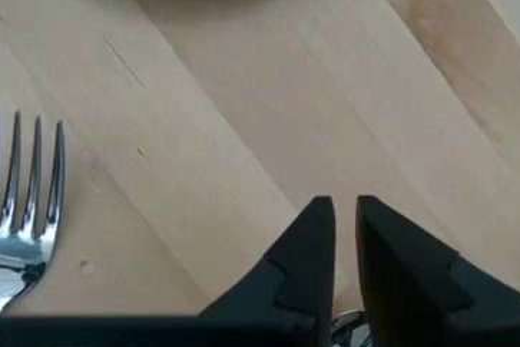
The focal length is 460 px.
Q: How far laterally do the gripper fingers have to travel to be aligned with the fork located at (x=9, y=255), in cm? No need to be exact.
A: Left by 11 centimeters.
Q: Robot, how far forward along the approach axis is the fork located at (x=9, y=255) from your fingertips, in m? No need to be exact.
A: 0.03 meters.
